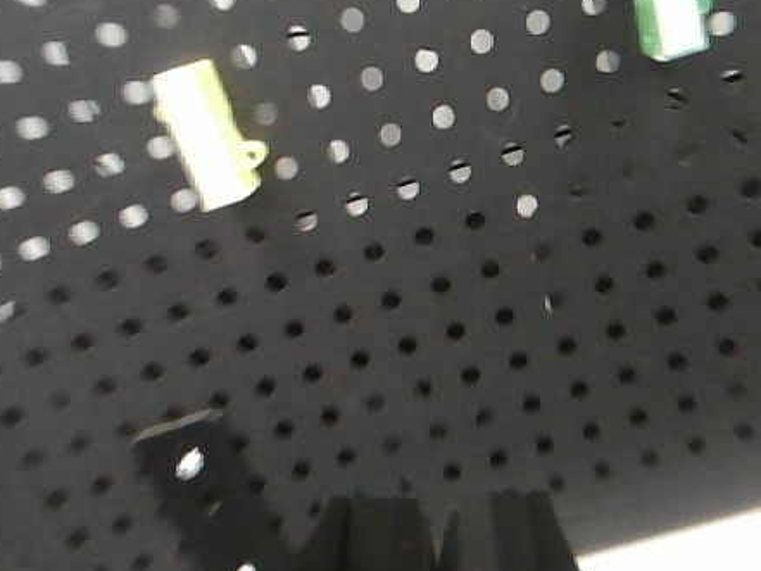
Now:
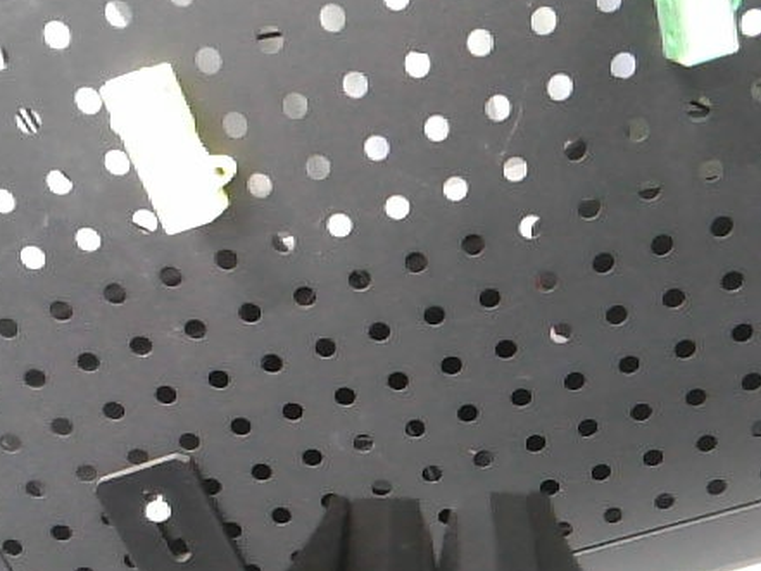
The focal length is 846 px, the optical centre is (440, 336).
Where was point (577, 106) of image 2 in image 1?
[567, 97]
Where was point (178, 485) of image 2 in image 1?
[209, 442]
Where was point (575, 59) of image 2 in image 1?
[565, 56]
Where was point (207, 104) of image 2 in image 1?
[242, 95]
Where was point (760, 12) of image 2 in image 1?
[728, 15]
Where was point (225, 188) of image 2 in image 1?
[256, 170]
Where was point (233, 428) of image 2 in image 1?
[260, 389]
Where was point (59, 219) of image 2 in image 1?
[109, 198]
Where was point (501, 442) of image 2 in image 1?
[500, 403]
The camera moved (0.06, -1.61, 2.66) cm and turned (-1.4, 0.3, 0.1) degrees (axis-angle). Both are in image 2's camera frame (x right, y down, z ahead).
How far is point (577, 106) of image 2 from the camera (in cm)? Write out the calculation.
In image 1: (567, 97)
Lens distortion: small
Without the rotation = (567, 97) rotated by (1.4, -0.3, -0.1) degrees = (563, 74)
Parallax in y = 74 − 106 = -32 px
Pixels from centre = 74 − 336 = -262 px
Depth = (focal length × move down − pixels from centre × move ahead) ÷ parallax = (846 × (-1.61) − (-262) × 2.66) ÷ (-32) = (-1362.06 − (-696.92)) ÷ (-32) = -665.14 ÷ (-32) = 20.8 cm
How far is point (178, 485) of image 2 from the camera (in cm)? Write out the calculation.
In image 1: (209, 442)
Lens distortion: small
Without the rotation = (209, 442) rotated by (1.4, -0.3, -0.1) degrees = (205, 422)
Parallax in y = 422 − 485 = -63 px
Pixels from centre = 422 − 336 = 86 px
Depth = (focal length × move down − pixels from centre × move ahead) ÷ parallax = (846 × (-1.61) − 86 × 2.66) ÷ (-63) = (-1362.06 − 228.76) ÷ (-63) = -1590.82 ÷ (-63) = 25.3 cm
